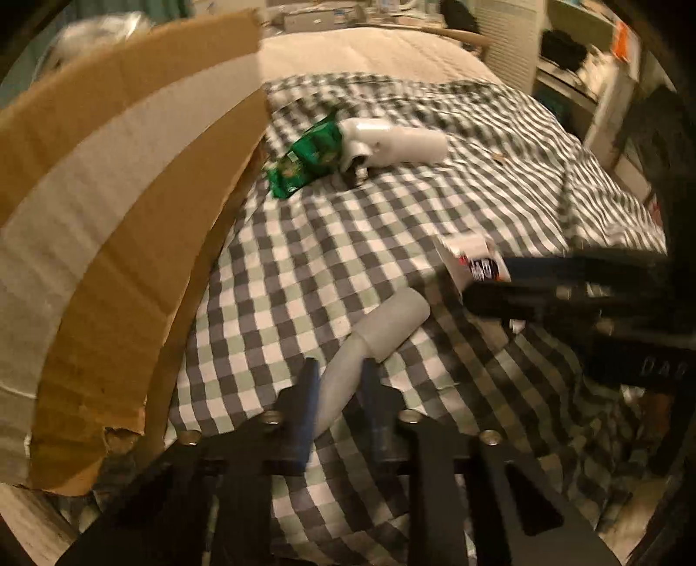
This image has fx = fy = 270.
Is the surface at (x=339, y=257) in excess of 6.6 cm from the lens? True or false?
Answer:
true
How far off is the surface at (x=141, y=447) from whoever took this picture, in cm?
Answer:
7.9 cm
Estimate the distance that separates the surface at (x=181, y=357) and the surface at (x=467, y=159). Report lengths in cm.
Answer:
28.8 cm
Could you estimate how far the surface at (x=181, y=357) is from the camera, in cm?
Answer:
12.7 cm
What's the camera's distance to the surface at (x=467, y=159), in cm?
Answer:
21.7 cm
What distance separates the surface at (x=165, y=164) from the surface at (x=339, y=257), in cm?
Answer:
10.6 cm
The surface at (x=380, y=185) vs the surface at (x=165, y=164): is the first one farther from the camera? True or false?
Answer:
true
